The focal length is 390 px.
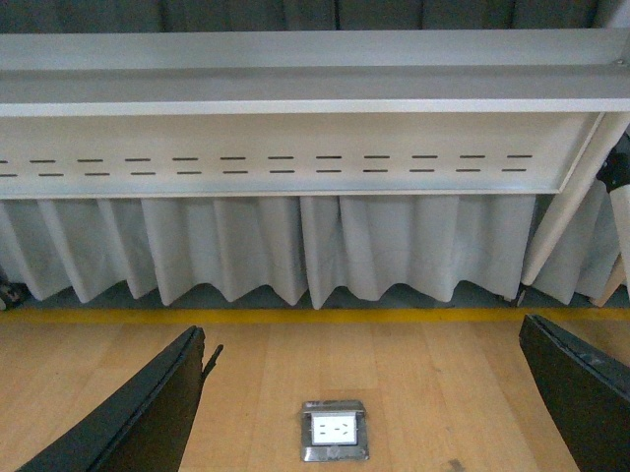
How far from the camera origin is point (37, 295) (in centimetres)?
94.3

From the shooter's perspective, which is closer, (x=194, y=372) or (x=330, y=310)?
(x=194, y=372)

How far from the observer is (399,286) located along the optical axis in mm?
1040

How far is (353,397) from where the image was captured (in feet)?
2.550

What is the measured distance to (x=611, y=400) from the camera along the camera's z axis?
0.231 ft

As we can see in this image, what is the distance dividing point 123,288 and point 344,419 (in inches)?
27.03

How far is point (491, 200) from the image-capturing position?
2.637 ft

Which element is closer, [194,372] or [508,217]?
[194,372]

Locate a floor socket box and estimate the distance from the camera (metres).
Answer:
(335, 430), 0.719 metres

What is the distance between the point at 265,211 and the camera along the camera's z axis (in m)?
0.836

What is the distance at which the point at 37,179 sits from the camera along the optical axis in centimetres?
76.4

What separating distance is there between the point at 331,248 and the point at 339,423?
0.360 metres

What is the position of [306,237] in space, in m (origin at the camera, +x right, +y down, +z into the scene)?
(-0.019, -0.007, 0.837)

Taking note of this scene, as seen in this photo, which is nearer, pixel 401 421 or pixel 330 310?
pixel 401 421

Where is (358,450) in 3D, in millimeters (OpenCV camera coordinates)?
(76, 368, 680)

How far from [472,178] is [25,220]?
0.974 m

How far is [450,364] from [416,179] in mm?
404

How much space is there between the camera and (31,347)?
89.2 cm
